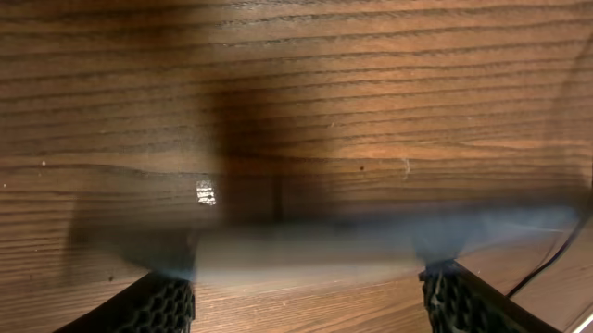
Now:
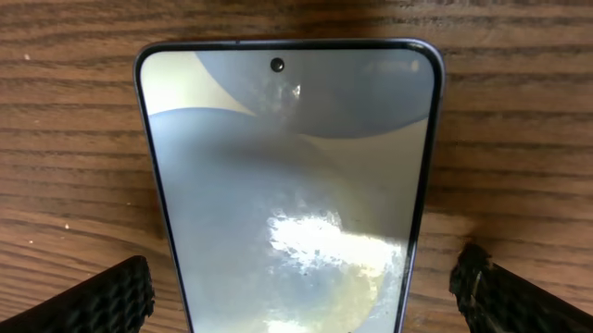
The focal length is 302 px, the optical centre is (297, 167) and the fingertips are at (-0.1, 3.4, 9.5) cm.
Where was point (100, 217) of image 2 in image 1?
[76, 149]
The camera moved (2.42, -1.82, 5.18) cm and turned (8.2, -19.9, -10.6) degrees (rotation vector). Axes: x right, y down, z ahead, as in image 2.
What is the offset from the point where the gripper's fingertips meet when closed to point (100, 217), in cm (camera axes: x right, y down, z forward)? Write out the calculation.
Match in image 1: (76, 149)
Lens distortion: small
With the camera's turn undone = (76, 149) rotated by (-8.2, 19.9, 10.6) degrees = (211, 167)
Disparity in x = 211 - 100 = 111 px
Pixels from centre = 211 - 297 = -86 px
Depth = (focal length * move right - pixels from centre * move ahead) / disparity = (302 * 2.42 - (-86) * 5.18) / 111 = (730.84 - (-445.48)) / 111 = 1176.32 / 111 = 10.6 cm
Right of the camera = (x - centre x) * depth / focal length = (100 - 297) * 10.6 / 302 = -6.9 cm
Down from the camera = (y - centre y) * depth / focal length = (217 - 167) * 10.6 / 302 = 1.8 cm
Offset = (right, down, depth) - fingertips = (-6.9, 1.8, 10.6) - (-0.1, 3.4, 9.5) = (-6.8, -1.6, 1.1) cm
Is that point where the fingertips would close? no
